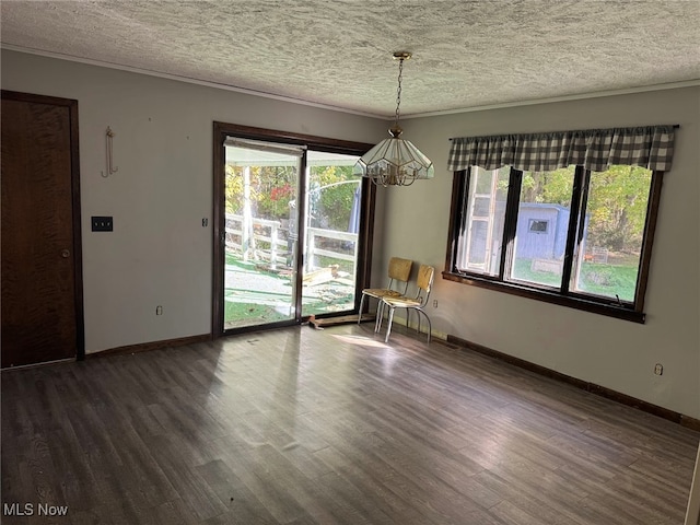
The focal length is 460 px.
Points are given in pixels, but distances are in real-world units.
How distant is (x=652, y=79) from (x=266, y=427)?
3.58 metres

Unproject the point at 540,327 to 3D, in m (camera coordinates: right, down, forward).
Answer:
(1.73, 0.59, 4.15)

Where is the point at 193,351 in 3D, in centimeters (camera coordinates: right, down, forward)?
(-145, 82, 421)

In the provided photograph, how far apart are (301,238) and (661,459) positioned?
143 inches

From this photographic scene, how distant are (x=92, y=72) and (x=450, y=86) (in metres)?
2.87

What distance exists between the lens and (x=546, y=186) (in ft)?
13.5

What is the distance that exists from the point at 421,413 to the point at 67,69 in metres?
3.71

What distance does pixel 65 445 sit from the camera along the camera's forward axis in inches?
102

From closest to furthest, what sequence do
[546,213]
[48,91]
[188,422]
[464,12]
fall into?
1. [464,12]
2. [188,422]
3. [48,91]
4. [546,213]

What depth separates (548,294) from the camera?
13.3 ft

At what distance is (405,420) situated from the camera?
3.15 metres

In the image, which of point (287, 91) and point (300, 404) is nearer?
point (300, 404)

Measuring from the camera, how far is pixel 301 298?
5184 mm

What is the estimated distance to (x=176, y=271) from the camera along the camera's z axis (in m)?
4.25

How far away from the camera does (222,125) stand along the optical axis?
4281 millimetres

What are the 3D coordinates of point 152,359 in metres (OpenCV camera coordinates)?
(-1.71, 0.84, 3.97)

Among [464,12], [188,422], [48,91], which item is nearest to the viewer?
[464,12]

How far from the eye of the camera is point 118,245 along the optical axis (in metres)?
3.89

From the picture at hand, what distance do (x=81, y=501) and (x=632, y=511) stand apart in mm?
2737

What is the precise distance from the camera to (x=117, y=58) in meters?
3.51

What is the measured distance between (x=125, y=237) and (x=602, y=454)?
393 cm

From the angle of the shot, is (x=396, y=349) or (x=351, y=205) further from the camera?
(x=351, y=205)
